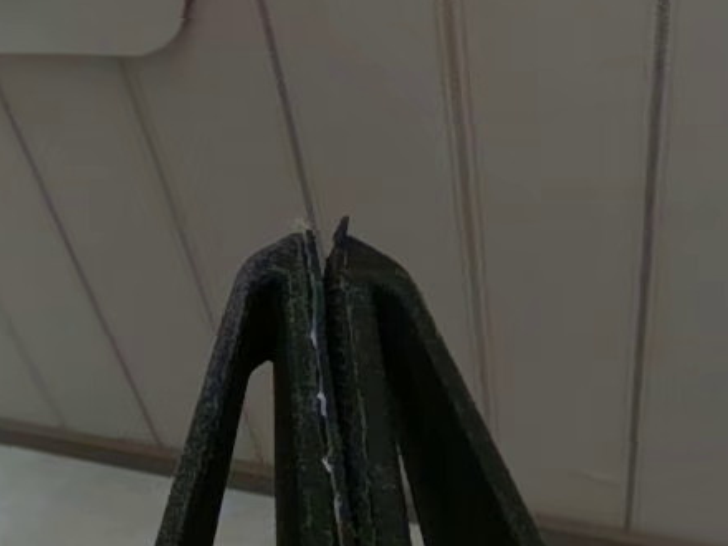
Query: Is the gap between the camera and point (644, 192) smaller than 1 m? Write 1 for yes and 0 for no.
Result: 1
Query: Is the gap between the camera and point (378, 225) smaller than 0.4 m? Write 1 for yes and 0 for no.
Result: 0
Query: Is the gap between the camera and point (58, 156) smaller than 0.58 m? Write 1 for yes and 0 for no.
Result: 0
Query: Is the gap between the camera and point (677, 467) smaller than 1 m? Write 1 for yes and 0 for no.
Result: 1
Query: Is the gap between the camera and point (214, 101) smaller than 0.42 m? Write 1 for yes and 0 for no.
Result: 0
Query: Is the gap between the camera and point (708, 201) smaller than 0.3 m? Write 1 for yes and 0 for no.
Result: 0
